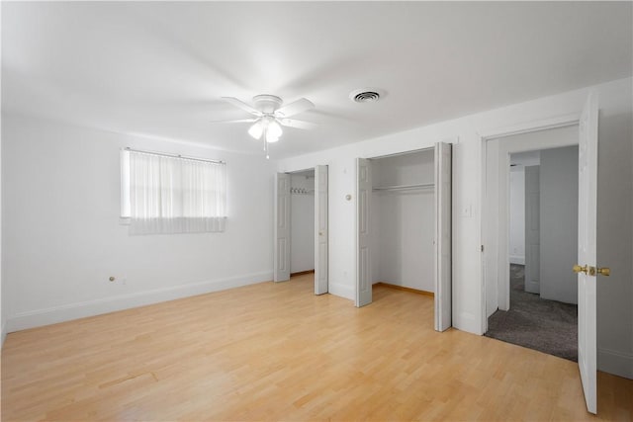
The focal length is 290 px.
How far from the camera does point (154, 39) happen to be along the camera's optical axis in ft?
6.42

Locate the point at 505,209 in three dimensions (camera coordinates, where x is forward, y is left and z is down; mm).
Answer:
(4270, -2792, -29)

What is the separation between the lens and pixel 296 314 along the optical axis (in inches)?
161

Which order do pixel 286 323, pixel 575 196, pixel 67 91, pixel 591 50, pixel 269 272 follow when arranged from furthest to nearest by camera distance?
pixel 269 272 > pixel 575 196 > pixel 286 323 > pixel 67 91 > pixel 591 50

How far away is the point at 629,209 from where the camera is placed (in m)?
2.48

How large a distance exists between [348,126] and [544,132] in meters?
2.72

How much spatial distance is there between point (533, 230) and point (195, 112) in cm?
586

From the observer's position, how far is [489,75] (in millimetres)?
2480

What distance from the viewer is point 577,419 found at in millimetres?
2002

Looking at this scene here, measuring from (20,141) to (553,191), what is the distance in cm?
757

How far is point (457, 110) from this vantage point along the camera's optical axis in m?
3.31

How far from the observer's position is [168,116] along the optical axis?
3555mm

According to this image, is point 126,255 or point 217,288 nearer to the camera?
point 126,255

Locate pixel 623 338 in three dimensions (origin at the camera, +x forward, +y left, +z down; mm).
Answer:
(2510, -2662, 1106)

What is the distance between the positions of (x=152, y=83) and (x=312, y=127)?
6.23 ft

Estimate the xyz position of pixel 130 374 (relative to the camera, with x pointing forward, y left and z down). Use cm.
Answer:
(260, 167, 146)

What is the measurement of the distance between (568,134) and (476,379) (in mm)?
3464

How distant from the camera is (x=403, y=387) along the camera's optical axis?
237 cm

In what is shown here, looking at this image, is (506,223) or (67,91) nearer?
(67,91)

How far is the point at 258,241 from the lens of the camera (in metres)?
6.04

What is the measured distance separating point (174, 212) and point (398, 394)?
165 inches

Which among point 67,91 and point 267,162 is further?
point 267,162

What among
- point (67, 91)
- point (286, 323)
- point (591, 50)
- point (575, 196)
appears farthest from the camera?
point (575, 196)
